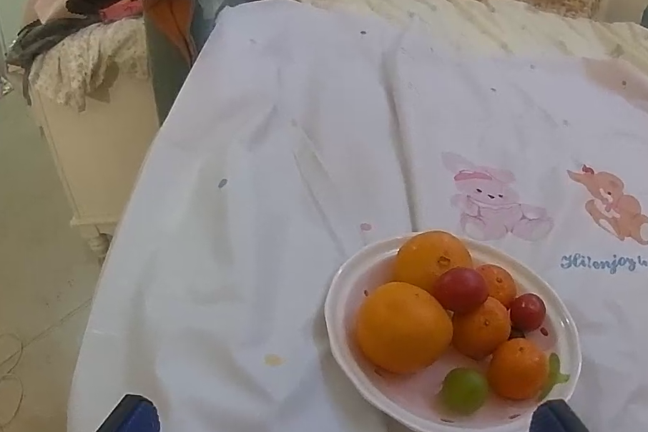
Query: Between the red fruit at [461, 289] and the small orange at [402, 324], which one is actually smaller?
Result: the red fruit
Query: In this photo, would you say the green fruit at [465, 389] is down or up from the red fruit at [461, 289]?
Result: down
Query: Image question: is the green fruit at [465, 389] up or down from the small orange at [402, 324]?
Result: down
Query: Looking from the plate at [405, 398] in the image, is the small orange at [402, 324] up or down?
Result: up
